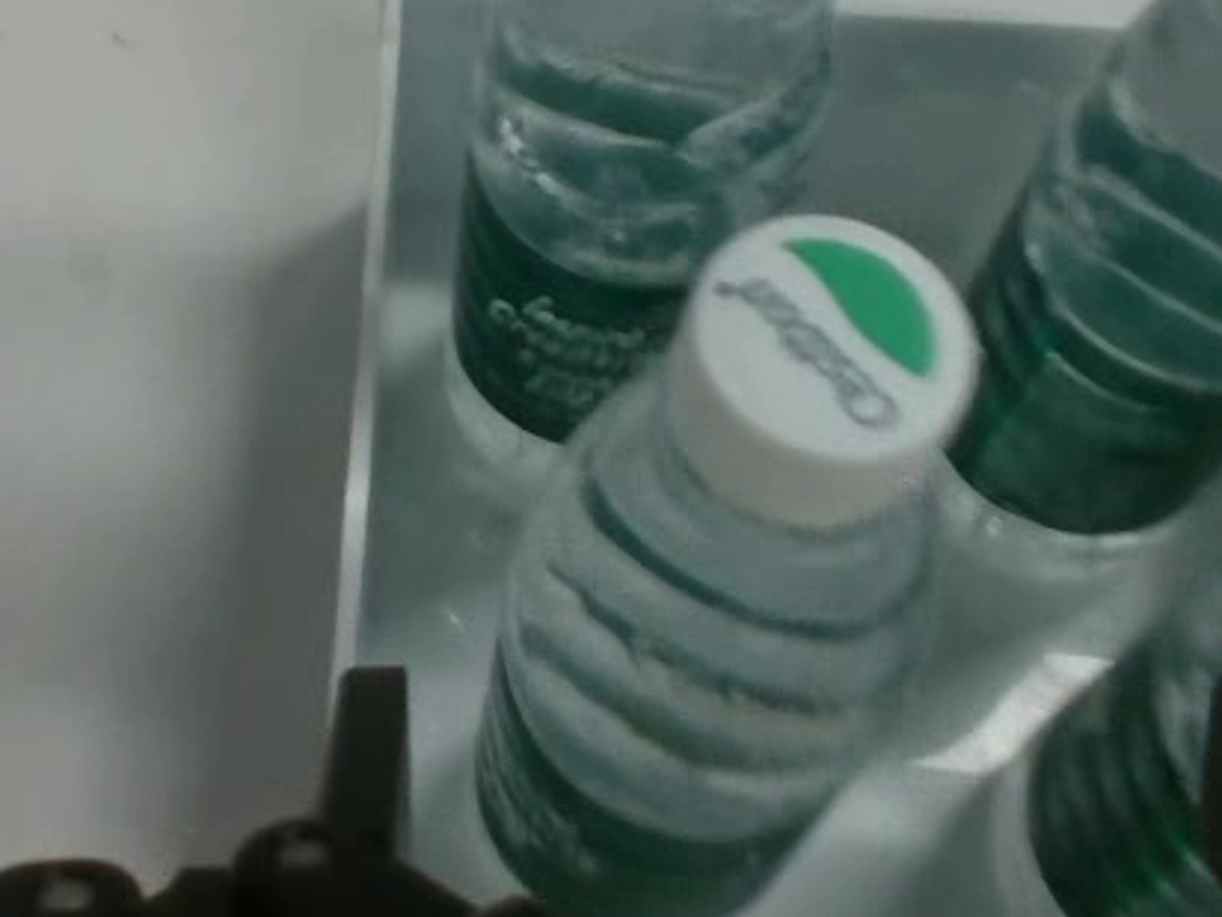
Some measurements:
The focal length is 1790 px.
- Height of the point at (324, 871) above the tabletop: 22.4 cm
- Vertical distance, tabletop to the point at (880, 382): 18.9 cm
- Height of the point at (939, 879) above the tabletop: 0.0 cm
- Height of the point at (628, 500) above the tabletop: 15.7 cm
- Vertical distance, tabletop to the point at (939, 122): 4.8 cm
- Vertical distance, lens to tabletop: 35.5 cm
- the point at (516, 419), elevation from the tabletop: 3.7 cm
